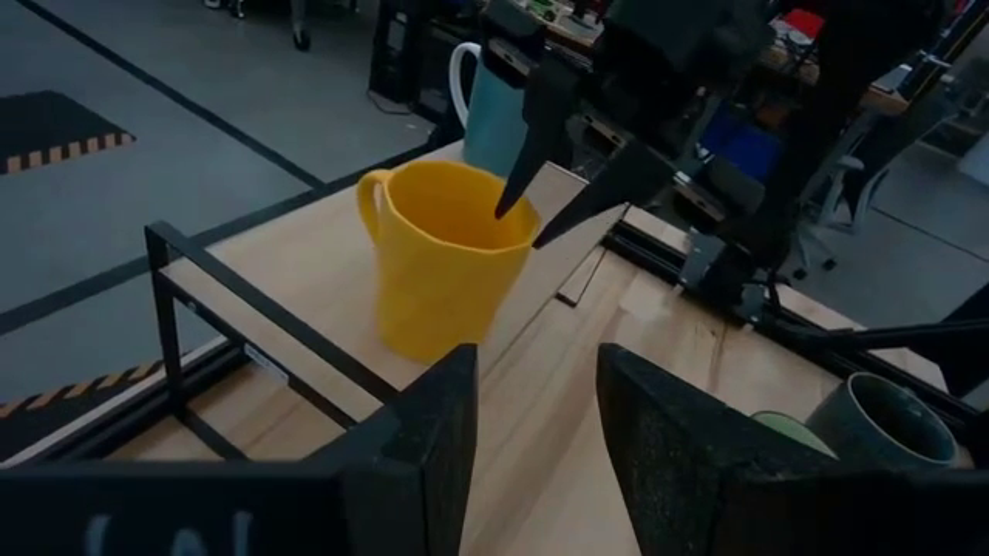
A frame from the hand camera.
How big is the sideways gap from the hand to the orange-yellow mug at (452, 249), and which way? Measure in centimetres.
Left 3.3 cm

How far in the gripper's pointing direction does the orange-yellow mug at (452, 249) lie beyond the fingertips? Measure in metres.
0.140 m

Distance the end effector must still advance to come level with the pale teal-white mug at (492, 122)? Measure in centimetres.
41.6 cm

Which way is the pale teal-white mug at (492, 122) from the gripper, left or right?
Left

